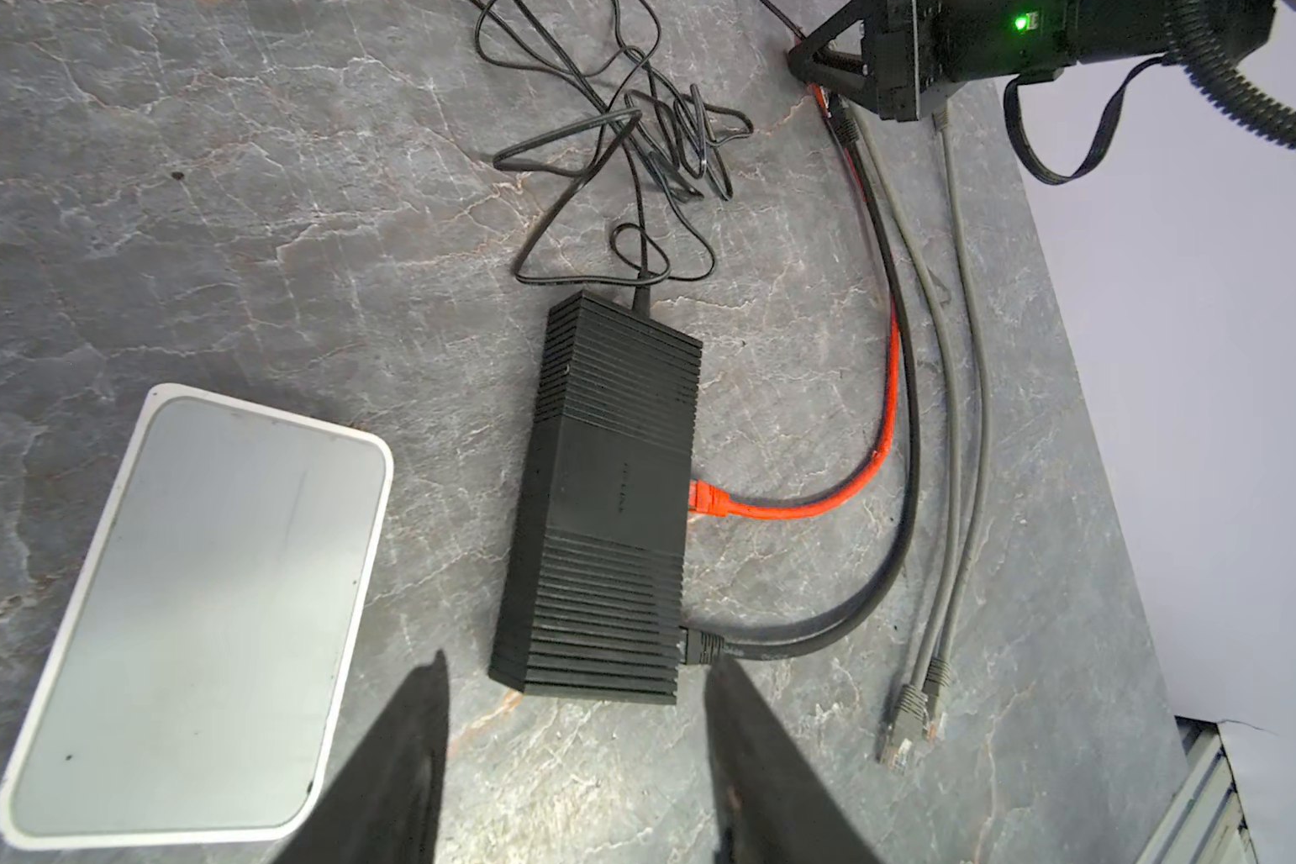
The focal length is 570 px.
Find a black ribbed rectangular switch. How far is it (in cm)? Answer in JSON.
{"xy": [607, 491], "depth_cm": 21.7}
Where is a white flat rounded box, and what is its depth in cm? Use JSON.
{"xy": [202, 604], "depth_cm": 15.3}
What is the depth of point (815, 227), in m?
0.369
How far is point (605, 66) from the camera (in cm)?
29.6
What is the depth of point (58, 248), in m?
0.170
